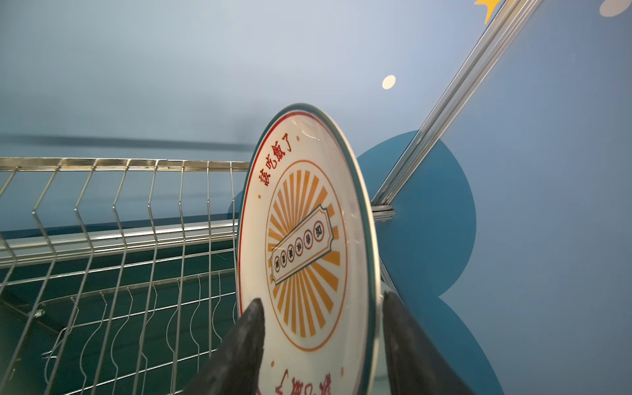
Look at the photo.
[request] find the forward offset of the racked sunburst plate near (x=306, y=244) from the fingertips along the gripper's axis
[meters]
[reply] 0.059 m.
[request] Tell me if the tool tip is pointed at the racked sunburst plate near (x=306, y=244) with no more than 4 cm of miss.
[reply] Yes.
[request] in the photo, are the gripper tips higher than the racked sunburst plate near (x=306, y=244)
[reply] No.
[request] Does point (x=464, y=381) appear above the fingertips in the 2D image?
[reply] No.
